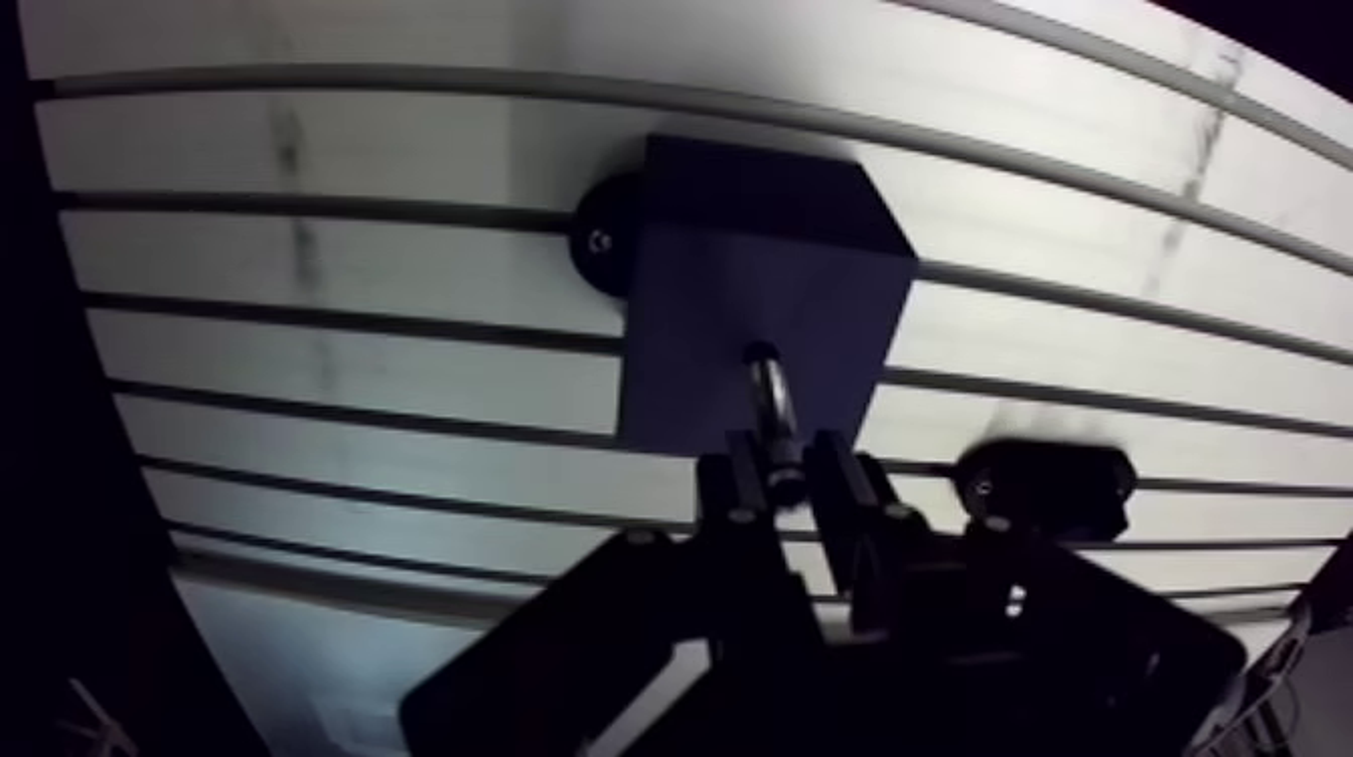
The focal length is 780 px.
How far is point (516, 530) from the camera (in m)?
0.365
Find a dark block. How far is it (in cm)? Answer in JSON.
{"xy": [772, 258], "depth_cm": 19.7}
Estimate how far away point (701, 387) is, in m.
0.222
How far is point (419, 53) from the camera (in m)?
0.226
